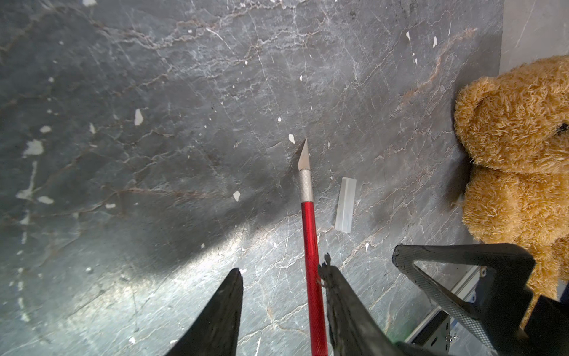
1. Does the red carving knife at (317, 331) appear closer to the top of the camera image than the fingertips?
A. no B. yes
A
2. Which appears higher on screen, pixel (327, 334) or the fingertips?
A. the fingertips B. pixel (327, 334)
A
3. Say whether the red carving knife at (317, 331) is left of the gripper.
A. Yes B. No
B
